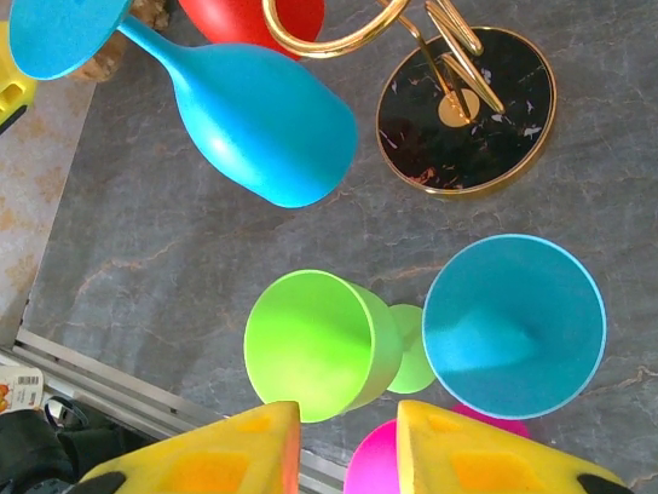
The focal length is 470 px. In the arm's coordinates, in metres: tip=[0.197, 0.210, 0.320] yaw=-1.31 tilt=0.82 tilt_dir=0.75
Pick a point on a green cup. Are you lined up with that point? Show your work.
Green cup: pixel (328, 346)
Spot straight below the gripper: (502, 386)
Gap right in the image ≈ -0.125 m
Gap up in the image ≈ 0.024 m
Image right, in the arm's axes = (cos(yaw), sin(yaw)) = (cos(-1.31), sin(-1.31)) = (0.258, -0.966)
Image up, in the arm's axes = (-sin(yaw), cos(yaw)) = (0.966, 0.258)
Move = gap right · image right + gap up · image up = -0.125 · (0.258, -0.966) + 0.024 · (0.966, 0.258) = (-0.009, 0.127) m
New position = tip + move = (0.197, 0.210) + (-0.009, 0.127) = (0.188, 0.337) m
Length of the move = √((-0.009)² + 0.127²) = 0.127 m
Lined up (within 0.02 m)? 0.127 ≥ 0.02, so no
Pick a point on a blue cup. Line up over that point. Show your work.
Blue cup: pixel (514, 322)
Spot straight below the gripper: (502, 386)
Gap right in the image ≈ -0.001 m
Gap up in the image ≈ 0.039 m
Image right, in the arm's axes = (cos(yaw), sin(yaw)) = (cos(-1.31), sin(-1.31)) = (0.258, -0.966)
Image up, in the arm's axes = (-sin(yaw), cos(yaw)) = (0.966, 0.258)
Move = gap right · image right + gap up · image up = -0.001 · (0.258, -0.966) + 0.039 · (0.966, 0.258) = (0.037, 0.011) m
New position = tip + move = (0.197, 0.210) + (0.037, 0.011) = (0.234, 0.221) m
Length of the move = √(0.037² + 0.011²) = 0.039 m
Lined up before the move (within 0.02 m)? 0.039 ≥ 0.02, so no
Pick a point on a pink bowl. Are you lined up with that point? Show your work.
Pink bowl: pixel (371, 486)
Spot straight below the gripper: (502, 386)
Gap right in the image ≈ -0.059 m
Gap up in the image ≈ -0.045 m
Image right, in the arm's axes = (cos(yaw), sin(yaw)) = (cos(-1.31), sin(-1.31)) = (0.258, -0.966)
Image up, in the arm's axes = (-sin(yaw), cos(yaw)) = (0.966, 0.258)
Move = gap right · image right + gap up · image up = -0.059 · (0.258, -0.966) + (-0.045) · (0.966, 0.258) = (-0.059, 0.045) m
New position = tip + move = (0.197, 0.210) + (-0.059, 0.045) = (0.138, 0.255) m
Length of the move = √((-0.059)² + 0.045²) = 0.074 m
Lined up (within 0.02 m)? 0.074 ≥ 0.02, so no
